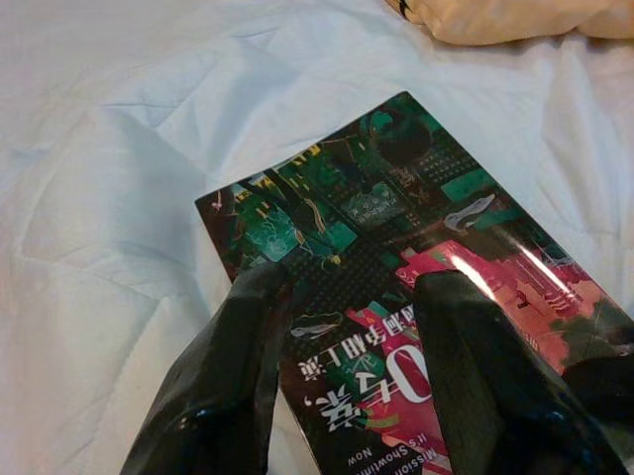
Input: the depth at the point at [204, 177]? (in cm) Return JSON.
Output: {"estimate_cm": 25.2}
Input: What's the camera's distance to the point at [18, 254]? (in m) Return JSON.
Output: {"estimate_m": 0.238}
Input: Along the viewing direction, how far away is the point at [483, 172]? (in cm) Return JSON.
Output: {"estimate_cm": 20.7}
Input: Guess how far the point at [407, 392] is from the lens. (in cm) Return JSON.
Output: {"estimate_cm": 15.6}
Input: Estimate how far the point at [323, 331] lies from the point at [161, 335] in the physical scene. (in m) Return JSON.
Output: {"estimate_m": 0.079}
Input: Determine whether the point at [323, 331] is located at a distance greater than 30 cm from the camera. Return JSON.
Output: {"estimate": false}
